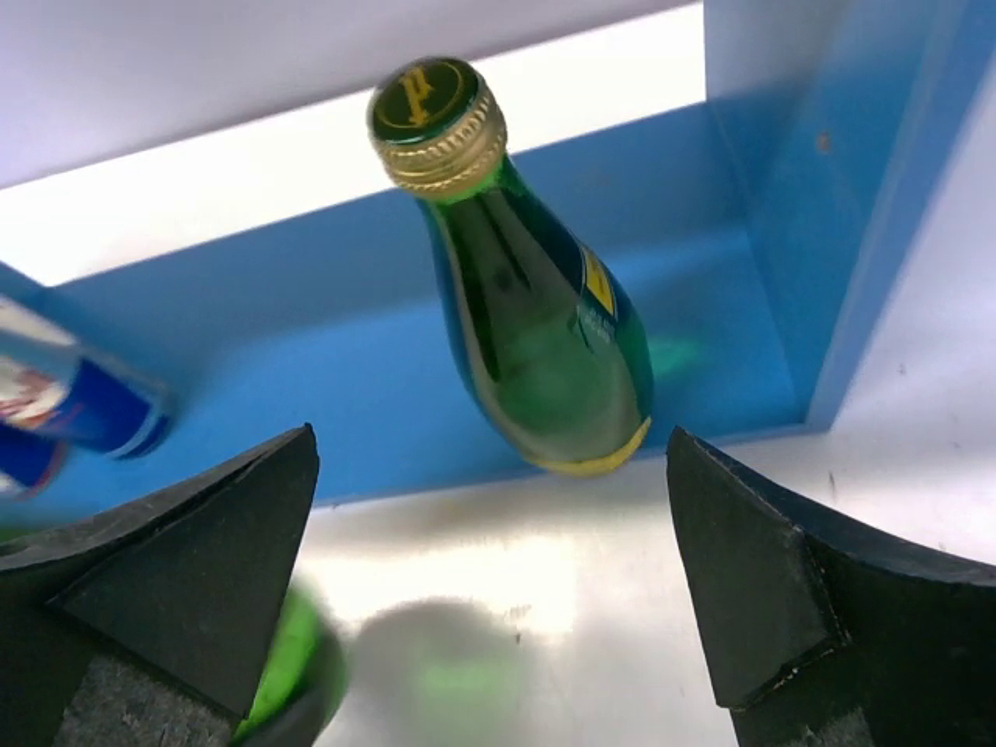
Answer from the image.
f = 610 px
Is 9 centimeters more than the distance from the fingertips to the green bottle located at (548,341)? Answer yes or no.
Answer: yes
